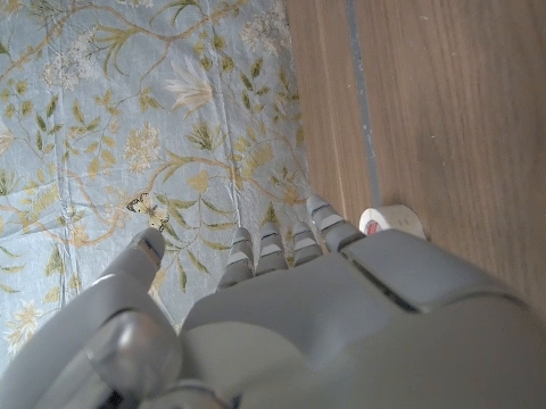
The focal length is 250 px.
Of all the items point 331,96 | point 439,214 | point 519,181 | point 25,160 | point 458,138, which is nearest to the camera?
point 519,181

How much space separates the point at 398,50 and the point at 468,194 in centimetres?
13.2

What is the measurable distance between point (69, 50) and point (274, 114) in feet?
1.502

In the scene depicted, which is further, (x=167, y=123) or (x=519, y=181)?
(x=167, y=123)

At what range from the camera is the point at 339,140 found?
0.398 meters

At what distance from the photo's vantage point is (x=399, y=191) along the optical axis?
27.4 centimetres

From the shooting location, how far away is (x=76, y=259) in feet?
1.394

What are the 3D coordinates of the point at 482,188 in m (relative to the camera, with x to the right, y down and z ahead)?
(0.133, -0.009, 0.189)

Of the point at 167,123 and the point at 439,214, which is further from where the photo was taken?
the point at 167,123

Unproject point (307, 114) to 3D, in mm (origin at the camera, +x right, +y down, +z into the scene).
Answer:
(64, -165, 525)

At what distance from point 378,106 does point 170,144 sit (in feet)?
1.208

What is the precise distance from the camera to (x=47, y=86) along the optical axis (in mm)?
470

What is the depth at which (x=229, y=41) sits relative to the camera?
54.2 centimetres

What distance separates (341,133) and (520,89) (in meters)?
0.232

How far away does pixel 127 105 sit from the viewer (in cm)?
47.8

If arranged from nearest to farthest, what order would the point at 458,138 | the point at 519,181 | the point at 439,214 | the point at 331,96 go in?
1. the point at 519,181
2. the point at 458,138
3. the point at 439,214
4. the point at 331,96

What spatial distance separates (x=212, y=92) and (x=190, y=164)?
0.487ft

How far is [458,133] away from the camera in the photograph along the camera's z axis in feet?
0.659

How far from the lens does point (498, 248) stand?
0.602 ft

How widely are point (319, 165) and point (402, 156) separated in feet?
0.797

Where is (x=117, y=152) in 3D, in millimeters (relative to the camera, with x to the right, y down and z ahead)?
(-308, -95, 459)

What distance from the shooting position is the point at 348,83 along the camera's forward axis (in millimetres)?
347

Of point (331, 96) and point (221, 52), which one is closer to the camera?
point (331, 96)
